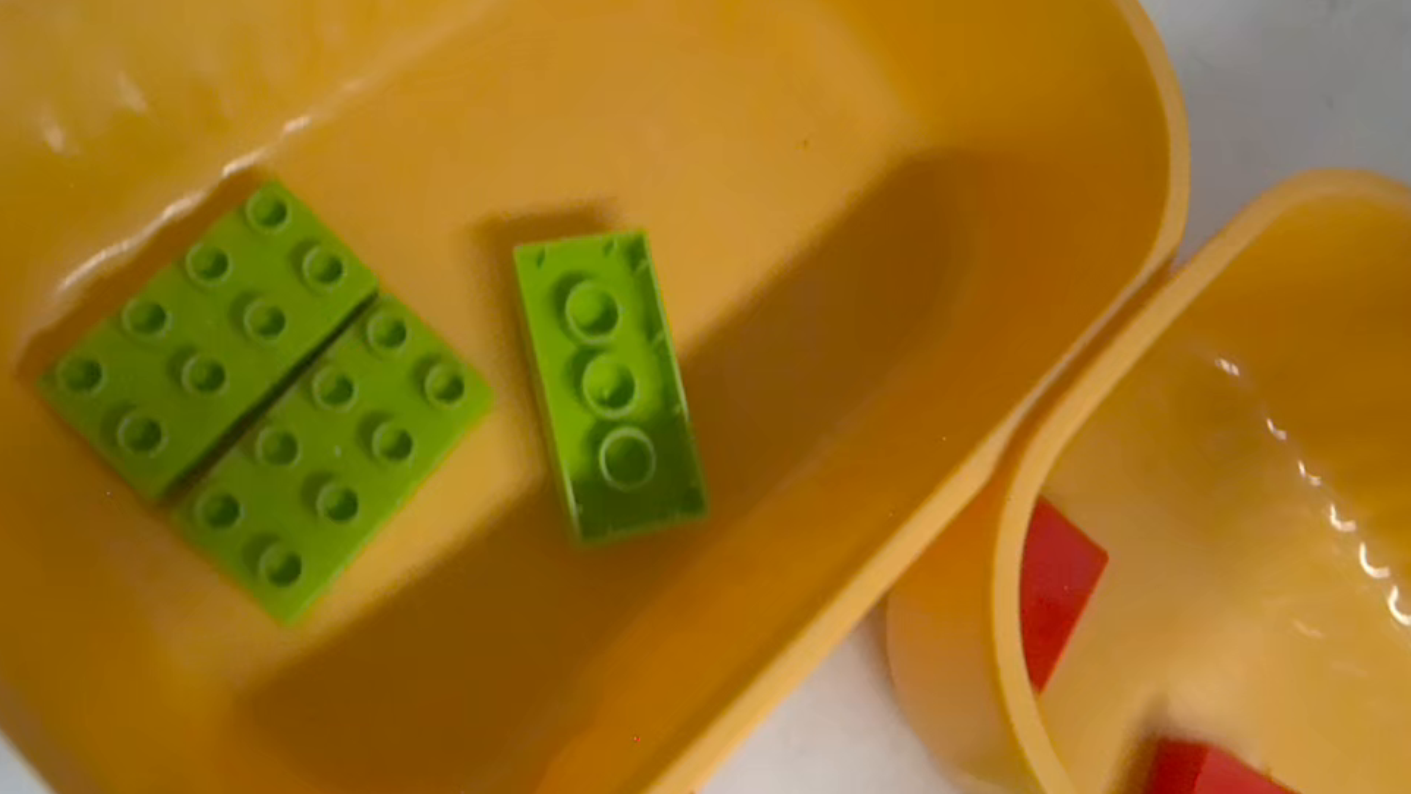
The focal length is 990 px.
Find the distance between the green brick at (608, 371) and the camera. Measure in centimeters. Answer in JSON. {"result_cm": 22.5}
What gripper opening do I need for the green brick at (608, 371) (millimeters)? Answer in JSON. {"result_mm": 31}
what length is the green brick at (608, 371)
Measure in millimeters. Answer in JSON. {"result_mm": 65}
